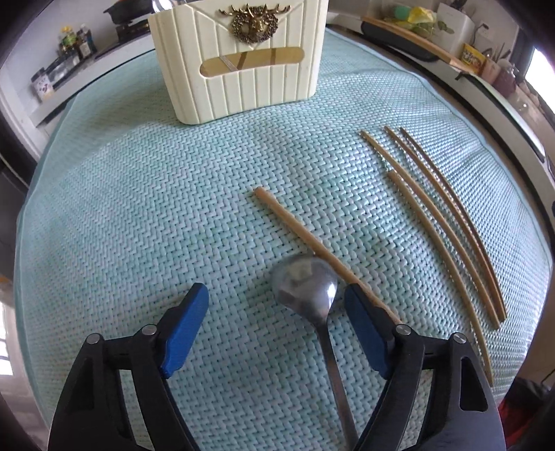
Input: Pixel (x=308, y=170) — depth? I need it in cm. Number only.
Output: 16.2
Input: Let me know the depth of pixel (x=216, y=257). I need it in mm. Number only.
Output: 133
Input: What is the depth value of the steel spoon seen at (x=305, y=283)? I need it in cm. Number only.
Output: 11.0
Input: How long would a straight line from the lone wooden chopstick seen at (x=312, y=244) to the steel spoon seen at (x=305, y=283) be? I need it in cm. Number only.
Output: 3.1
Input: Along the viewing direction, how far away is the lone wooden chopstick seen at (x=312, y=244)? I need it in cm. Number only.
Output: 13.4
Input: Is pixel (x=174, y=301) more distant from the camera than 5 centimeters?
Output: Yes.
